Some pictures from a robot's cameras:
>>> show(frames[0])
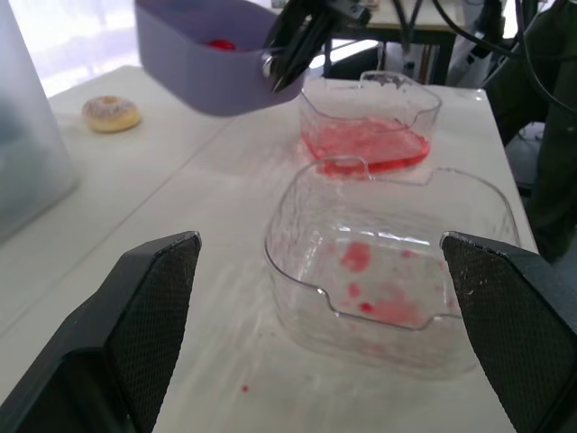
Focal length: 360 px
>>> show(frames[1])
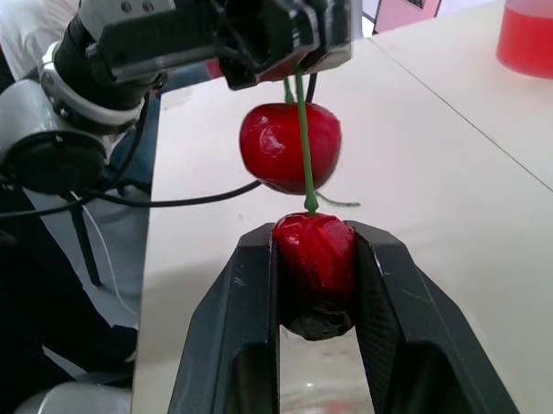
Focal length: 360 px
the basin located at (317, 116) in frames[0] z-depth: 39cm.
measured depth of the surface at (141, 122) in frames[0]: 56cm.
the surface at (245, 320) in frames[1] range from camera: 6cm.
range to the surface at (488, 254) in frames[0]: 8cm.
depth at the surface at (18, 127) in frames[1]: 22cm.
